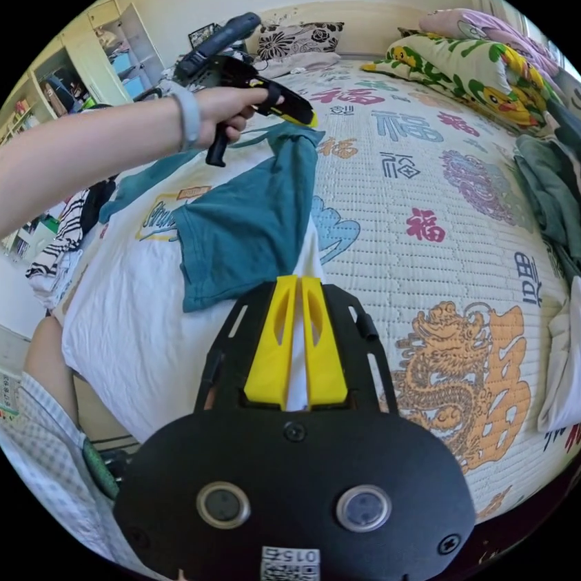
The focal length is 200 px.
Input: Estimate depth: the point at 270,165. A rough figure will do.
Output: Roughly 26 centimetres from the viewpoint.
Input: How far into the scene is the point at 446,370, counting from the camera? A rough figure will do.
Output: About 13 centimetres.
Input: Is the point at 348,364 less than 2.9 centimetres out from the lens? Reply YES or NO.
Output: NO
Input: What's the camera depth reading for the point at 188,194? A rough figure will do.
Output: About 30 centimetres.
